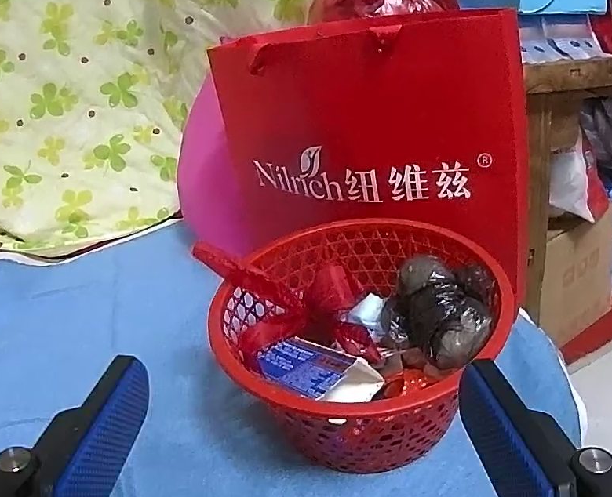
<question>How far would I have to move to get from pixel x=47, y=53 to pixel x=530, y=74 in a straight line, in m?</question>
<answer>Roughly 1.100 m.</answer>
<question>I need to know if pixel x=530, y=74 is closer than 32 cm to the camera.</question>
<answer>no</answer>
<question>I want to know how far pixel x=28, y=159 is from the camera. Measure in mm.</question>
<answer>Around 1047 mm.</answer>
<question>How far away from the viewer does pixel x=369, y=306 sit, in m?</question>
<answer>It's about 0.413 m away.</answer>
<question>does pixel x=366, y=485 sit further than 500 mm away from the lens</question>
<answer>no</answer>
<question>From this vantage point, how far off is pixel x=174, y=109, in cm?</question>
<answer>About 111.8 cm.</answer>
